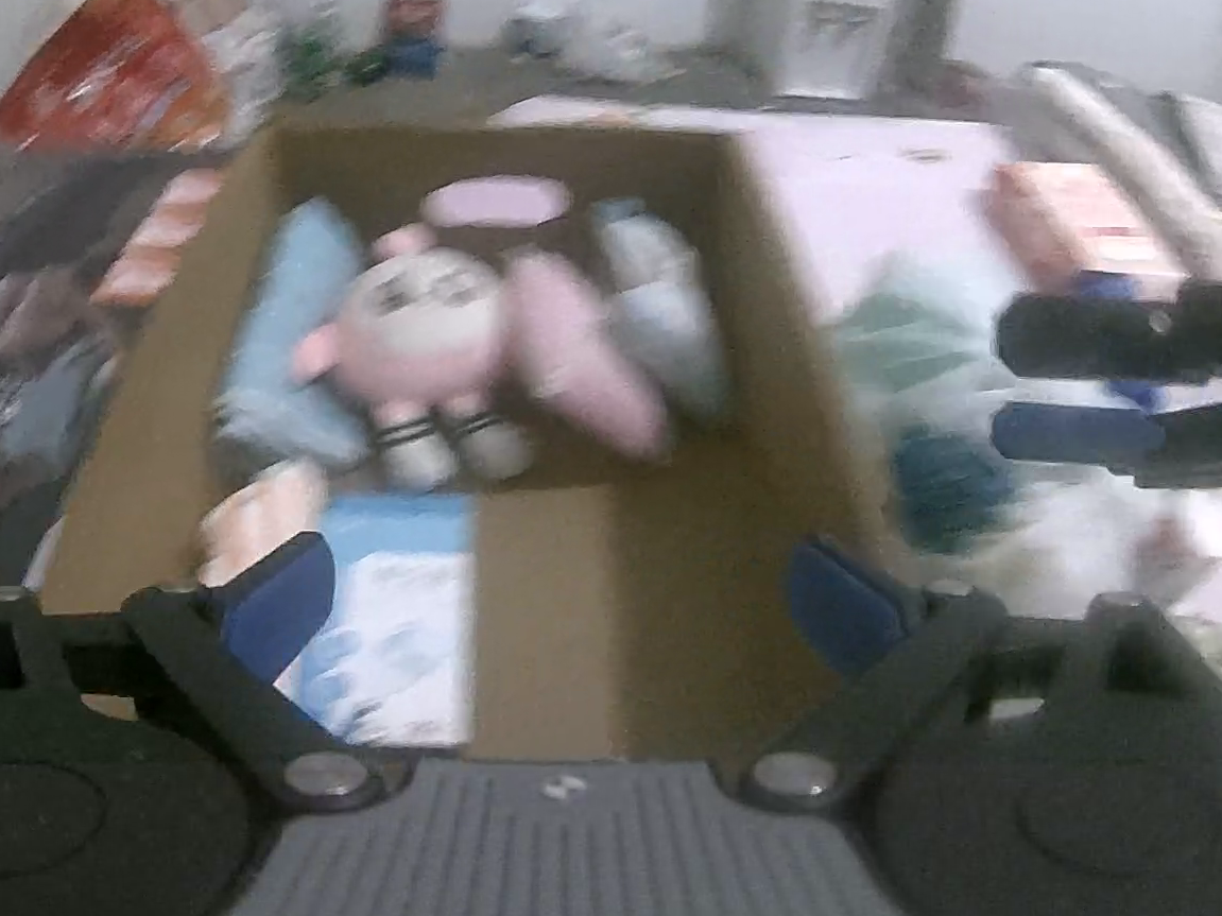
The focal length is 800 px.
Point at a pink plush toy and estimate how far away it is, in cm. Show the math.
Position in the image: (415, 345)
Edges: (356, 281), (525, 467)
Apparent size = √((525 − 356)² + (467 − 281)²) = 251 px
Real size ≈ 12.8 cm
Depth = focal length × real size / apparent size = 800 × 12.8 / 251 = 40.8 cm
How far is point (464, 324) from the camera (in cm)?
39.1
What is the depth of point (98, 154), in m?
0.726
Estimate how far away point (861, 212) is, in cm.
60.9
